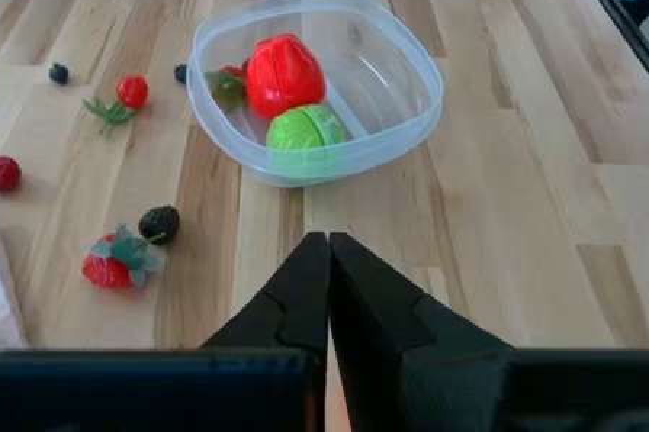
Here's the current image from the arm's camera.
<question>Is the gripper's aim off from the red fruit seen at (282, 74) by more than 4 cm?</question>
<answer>nope</answer>
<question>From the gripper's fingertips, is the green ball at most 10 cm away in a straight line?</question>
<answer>nope</answer>
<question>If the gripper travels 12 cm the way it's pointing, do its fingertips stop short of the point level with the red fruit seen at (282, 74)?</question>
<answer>yep</answer>
